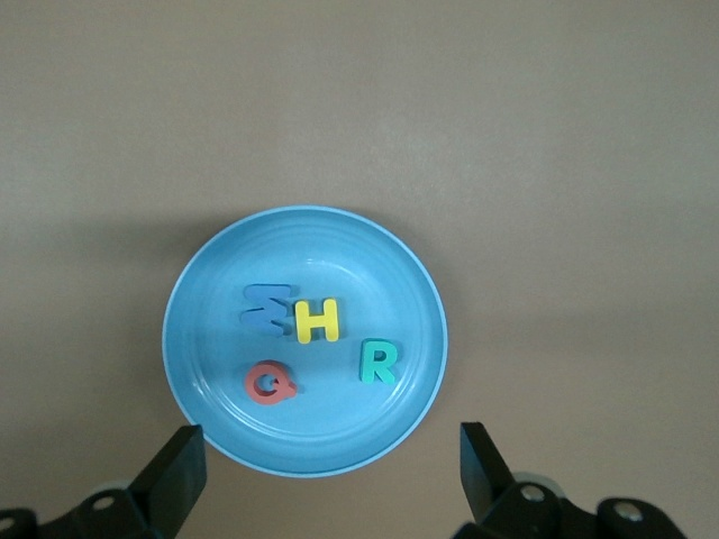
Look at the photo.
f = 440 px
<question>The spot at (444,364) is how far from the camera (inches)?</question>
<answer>Maybe 12.1 in.</answer>
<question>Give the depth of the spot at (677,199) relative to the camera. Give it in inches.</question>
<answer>I'd estimate 13.0 in.</answer>
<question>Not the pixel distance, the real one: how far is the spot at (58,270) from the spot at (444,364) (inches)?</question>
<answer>That's roughly 11.1 in.</answer>
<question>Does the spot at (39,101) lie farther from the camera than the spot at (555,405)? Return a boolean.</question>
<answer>False</answer>
